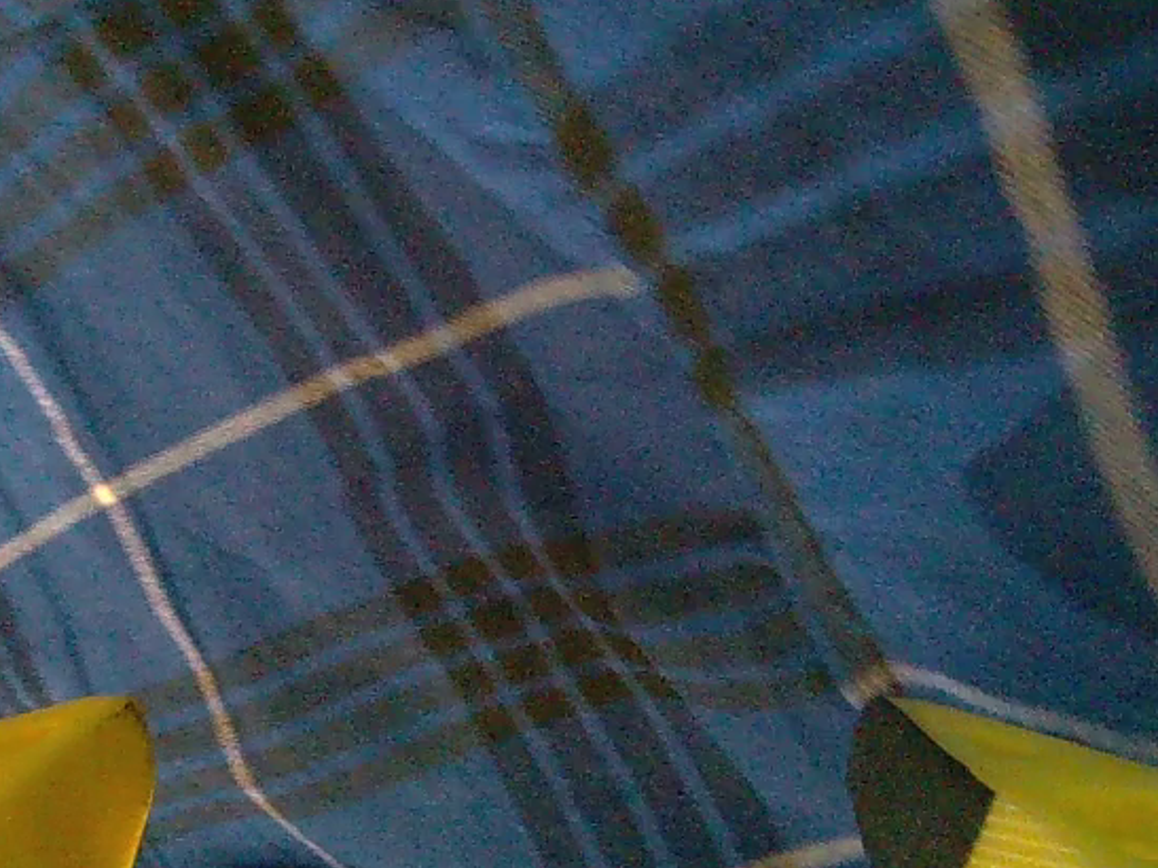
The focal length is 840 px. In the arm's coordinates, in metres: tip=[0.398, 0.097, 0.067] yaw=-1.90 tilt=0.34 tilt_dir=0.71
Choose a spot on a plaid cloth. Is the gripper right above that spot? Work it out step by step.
Plaid cloth: at (504, 377)
Going straight down, the gripper lands at: (577, 587)
Error right in the image ≈ -0.012 m
Error up in the image ≈ 0.033 m
Image right, in the arm's axes = (cos(yaw), sin(yaw)) = (cos(-1.90), sin(-1.90)) = (-0.323, -0.946)
Image up, in the arm's axes = (-sin(yaw), cos(yaw)) = (0.946, -0.323)
Move = error right × image right + error up × image up = -0.012 × (-0.323, -0.946) + 0.033 × (0.946, -0.323) = (0.035, 0.001) m
New position = tip + move = (0.398, 0.097) + (0.035, 0.001) = (0.433, 0.098) m
Distance to move = √(0.035² + 0.001²) = 0.035 m
Lined up (within 0.02 m)? 0.035 ≥ 0.02, so no
